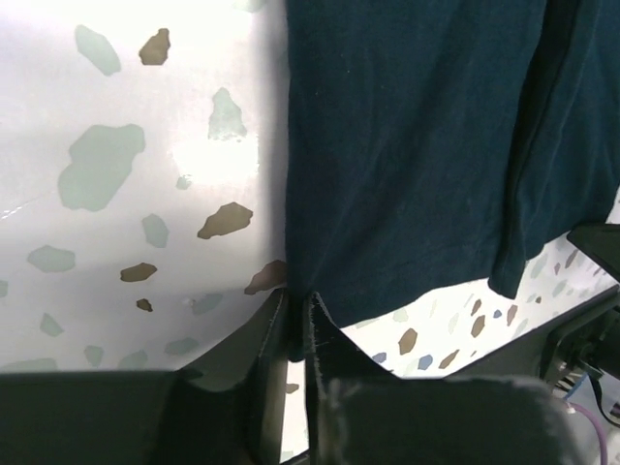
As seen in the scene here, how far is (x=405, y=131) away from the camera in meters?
0.152

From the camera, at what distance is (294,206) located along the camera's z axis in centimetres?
13.6

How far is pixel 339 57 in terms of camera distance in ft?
0.396

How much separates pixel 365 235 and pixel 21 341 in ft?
0.398

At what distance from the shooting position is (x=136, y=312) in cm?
12.1

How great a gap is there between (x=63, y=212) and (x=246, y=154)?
53 millimetres

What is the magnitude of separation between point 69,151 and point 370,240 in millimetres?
111

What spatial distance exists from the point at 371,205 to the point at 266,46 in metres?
0.073

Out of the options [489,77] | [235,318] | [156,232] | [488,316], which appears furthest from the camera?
[488,316]

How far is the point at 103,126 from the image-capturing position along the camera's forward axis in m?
0.097

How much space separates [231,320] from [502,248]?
0.164 m

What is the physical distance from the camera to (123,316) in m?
0.120

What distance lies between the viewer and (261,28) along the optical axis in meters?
0.108

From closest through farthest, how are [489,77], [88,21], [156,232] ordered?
1. [88,21]
2. [156,232]
3. [489,77]

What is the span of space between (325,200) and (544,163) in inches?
5.27

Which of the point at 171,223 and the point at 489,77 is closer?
the point at 171,223

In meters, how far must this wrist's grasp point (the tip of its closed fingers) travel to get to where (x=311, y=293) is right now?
0.010

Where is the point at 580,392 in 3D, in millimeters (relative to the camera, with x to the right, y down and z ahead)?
(288, 171, 407)

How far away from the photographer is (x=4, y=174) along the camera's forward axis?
0.090m

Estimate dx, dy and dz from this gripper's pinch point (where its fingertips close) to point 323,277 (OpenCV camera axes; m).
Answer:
(0.011, -0.007, 0.007)

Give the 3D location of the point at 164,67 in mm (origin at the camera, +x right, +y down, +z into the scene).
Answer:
(-40, -44, 99)

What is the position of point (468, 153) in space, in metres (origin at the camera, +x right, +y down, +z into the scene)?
(0.071, -0.038, 0.175)

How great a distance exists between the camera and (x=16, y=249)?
0.318 ft

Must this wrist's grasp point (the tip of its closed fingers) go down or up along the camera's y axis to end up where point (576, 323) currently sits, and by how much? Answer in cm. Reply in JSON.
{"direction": "down", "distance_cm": 5.7}

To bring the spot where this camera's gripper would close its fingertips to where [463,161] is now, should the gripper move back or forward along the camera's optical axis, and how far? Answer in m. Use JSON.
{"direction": "forward", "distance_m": 0.028}

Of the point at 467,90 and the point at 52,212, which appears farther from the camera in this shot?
the point at 467,90

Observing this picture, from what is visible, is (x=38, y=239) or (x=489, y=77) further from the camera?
(x=489, y=77)
